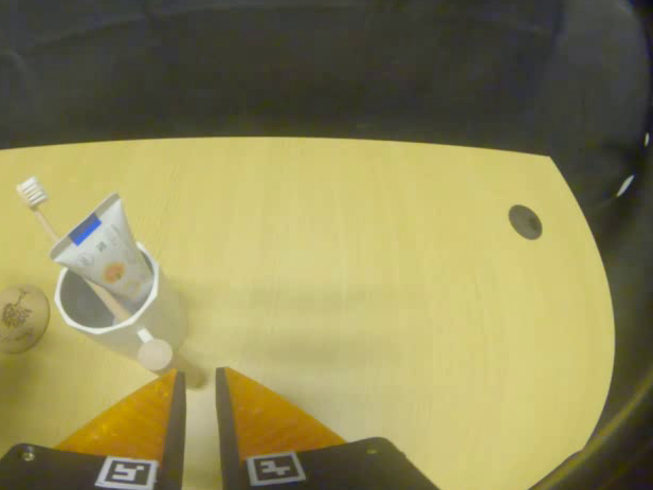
- For this image, determine the depth of the spot at column 467, row 274. In cm, please. Digits only.
= 33.1
- i need the depth for the spot at column 42, row 8
In cm, please. Digits only.
= 24.9
- The spot at column 313, row 325 or the spot at column 229, row 19, which one's closer?
= spot at column 313, row 325
- Checking: how far is the spot at column 109, row 338 from my camera right now in cm? Digits only.
= 17.2
